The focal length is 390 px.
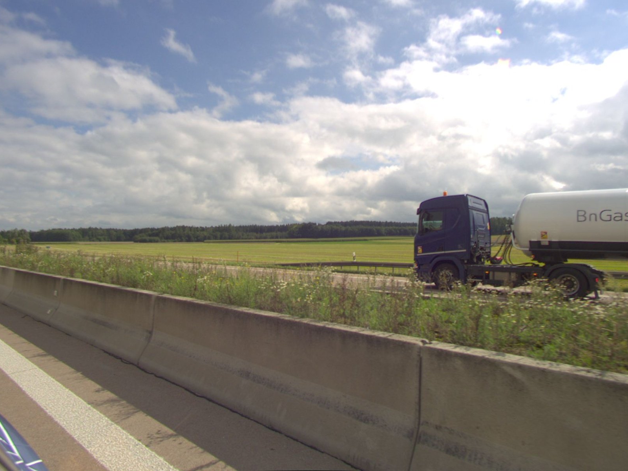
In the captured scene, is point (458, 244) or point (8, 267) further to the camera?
point (458, 244)

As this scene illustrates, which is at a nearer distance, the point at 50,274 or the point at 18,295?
the point at 50,274

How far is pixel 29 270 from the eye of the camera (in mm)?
9582

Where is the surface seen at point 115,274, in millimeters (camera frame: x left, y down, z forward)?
(3826, 722, 7539)

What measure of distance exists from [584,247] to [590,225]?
2.17m

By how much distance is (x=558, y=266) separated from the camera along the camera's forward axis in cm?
1245

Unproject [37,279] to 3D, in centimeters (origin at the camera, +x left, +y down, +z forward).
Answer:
(567, 87, 803)

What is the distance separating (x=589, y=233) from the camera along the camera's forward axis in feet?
38.0

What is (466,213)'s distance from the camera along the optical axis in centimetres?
1381

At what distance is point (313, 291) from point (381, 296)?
237 cm

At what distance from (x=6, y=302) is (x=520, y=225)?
561 inches

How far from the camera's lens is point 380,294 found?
12641mm

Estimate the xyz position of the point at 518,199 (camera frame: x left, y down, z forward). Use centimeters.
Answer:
(-665, -114, 1277)

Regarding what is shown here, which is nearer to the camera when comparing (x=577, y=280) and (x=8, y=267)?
(x=8, y=267)

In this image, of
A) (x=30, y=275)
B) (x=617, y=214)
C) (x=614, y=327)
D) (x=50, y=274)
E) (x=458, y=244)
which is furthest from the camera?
(x=458, y=244)

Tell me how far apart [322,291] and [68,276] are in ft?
25.1

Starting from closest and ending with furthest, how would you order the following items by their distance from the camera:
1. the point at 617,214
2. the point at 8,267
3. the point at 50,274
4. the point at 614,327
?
the point at 614,327 < the point at 50,274 < the point at 8,267 < the point at 617,214

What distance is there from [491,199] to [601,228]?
3.16 m

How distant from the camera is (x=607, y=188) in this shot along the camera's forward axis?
1175 cm

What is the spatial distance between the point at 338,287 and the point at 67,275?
30.4 ft

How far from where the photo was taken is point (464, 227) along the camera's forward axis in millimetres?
13788

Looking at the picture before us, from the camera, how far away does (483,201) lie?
13456 millimetres

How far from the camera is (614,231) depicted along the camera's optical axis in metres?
11.2
